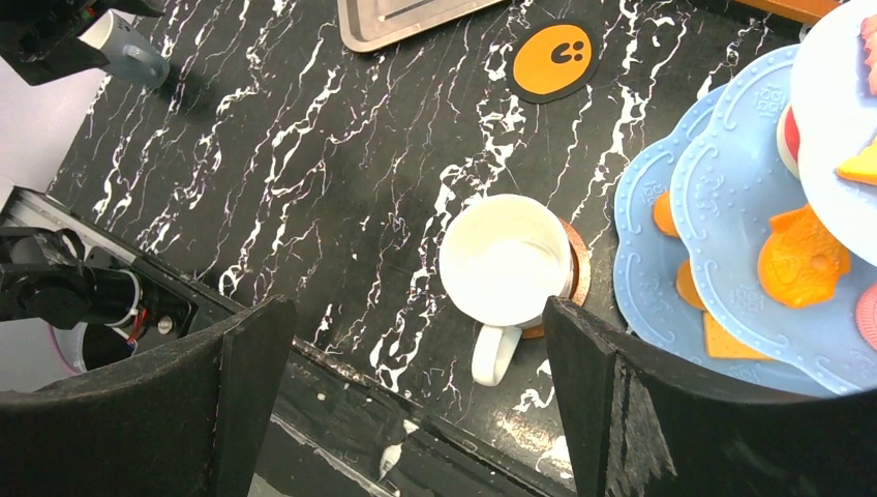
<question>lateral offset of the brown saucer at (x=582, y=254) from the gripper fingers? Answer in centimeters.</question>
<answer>Roughly 12.6 centimeters to the right.</answer>
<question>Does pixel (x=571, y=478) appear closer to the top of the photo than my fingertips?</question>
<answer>No.</answer>
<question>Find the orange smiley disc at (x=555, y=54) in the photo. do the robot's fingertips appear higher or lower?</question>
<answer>In the photo, the robot's fingertips appear lower than the orange smiley disc at (x=555, y=54).</answer>
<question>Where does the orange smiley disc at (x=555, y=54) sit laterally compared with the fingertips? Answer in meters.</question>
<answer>0.122 meters to the right, roughly.</answer>
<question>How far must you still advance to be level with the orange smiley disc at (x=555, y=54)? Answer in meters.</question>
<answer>That'd be 0.329 meters.</answer>
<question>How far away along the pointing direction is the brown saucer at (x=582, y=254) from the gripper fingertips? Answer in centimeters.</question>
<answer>Still 15.0 centimeters.</answer>
